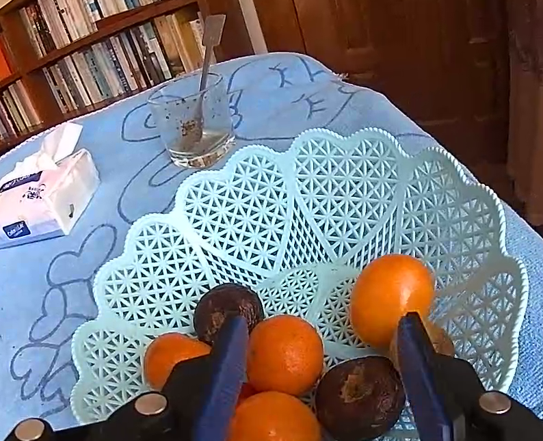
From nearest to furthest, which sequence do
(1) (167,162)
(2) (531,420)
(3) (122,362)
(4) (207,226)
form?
1. (2) (531,420)
2. (3) (122,362)
3. (4) (207,226)
4. (1) (167,162)

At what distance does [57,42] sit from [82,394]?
1.517 meters

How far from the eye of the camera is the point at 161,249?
254 mm

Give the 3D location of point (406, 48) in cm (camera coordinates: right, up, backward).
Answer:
(42.4, 55.6, -122.6)

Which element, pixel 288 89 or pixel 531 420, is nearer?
pixel 531 420

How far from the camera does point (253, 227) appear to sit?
0.866 feet

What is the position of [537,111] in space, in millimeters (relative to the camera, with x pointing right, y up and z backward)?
(659, 278, -874)

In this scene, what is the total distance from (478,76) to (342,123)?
3.691 feet

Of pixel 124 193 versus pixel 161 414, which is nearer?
pixel 161 414

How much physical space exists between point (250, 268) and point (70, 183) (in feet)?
0.761

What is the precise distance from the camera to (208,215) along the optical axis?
264mm

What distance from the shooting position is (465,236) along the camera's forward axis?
176 millimetres

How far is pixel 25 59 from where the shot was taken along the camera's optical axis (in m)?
1.332

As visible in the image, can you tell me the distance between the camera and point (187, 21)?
115.4 centimetres

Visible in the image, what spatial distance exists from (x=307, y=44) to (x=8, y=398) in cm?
131.6

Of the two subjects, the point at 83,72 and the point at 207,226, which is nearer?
the point at 207,226

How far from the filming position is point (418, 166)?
20.4 cm

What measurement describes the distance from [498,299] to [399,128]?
7.42 inches

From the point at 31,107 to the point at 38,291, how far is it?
153.5cm

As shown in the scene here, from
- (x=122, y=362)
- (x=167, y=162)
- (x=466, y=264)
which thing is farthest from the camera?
(x=167, y=162)

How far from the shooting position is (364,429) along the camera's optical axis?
0.147 meters

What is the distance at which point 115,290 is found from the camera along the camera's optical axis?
23.2 cm

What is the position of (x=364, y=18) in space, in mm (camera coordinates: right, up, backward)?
(281, 642, -1204)
